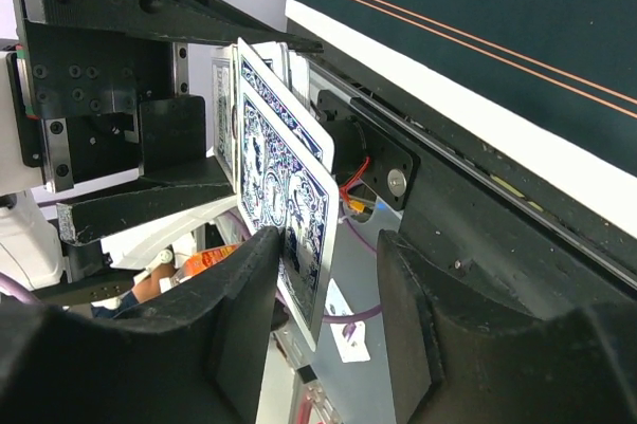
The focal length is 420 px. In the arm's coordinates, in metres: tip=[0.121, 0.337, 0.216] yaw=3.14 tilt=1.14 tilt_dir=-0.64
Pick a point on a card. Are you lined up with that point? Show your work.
Card: at (288, 190)
Where the gripper would land if lowered straight down: (634, 166)
Error right in the picture ≈ 0.001 m
Error up in the picture ≈ 0.019 m (as if seen from straight overhead; perspective puts the point's pixel below the landing spot)
Picture right, in the arm's axes = (cos(yaw), sin(yaw)) = (cos(3.14), sin(3.14)) = (-1.000, 0.002)
Picture up, in the arm's axes = (-sin(yaw), cos(yaw)) = (-0.002, -1.000)
Move = error right × picture right + error up × picture up = 0.001 × (-1.000, 0.002) + 0.019 × (-0.002, -1.000) = (-0.001, -0.019) m
Goal = tip + move = (0.121, 0.337) + (-0.001, -0.019) = (0.120, 0.318) m
Length of the move = √((-0.001)² + (-0.019)²) = 0.019 m
Lined up (within 0.02 m)? 0.019 < 0.02, so yes
